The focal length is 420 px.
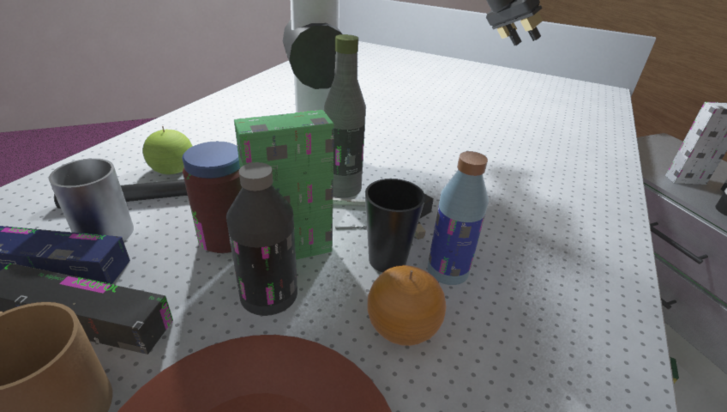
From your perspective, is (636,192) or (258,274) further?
(636,192)

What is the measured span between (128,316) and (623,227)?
0.658 metres

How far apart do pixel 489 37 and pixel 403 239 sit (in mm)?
982

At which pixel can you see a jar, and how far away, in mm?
(212,190), 480 mm

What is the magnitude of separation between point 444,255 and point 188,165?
0.308m

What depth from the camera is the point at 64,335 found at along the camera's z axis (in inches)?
14.41

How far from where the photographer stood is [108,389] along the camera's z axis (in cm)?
37.3

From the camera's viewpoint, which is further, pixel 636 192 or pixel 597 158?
pixel 597 158

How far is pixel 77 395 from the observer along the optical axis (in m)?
0.330

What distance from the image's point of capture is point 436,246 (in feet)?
1.640

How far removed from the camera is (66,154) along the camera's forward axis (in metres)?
2.356

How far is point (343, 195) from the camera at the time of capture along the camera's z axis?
0.656 m

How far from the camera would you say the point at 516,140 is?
33.89 inches

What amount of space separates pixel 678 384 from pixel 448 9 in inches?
45.81

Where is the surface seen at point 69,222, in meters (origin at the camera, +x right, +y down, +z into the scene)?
(-0.358, 0.020, 0.516)

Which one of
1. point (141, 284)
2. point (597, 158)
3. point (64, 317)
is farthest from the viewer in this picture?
point (597, 158)

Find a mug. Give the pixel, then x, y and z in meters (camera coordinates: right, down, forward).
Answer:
(92, 199), at (-0.318, -0.008, 0.498)

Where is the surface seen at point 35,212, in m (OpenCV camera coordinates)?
(-0.456, 0.009, 0.590)

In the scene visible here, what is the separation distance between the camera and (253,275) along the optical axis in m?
0.430

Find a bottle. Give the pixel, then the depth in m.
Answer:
(346, 118), 0.584 m
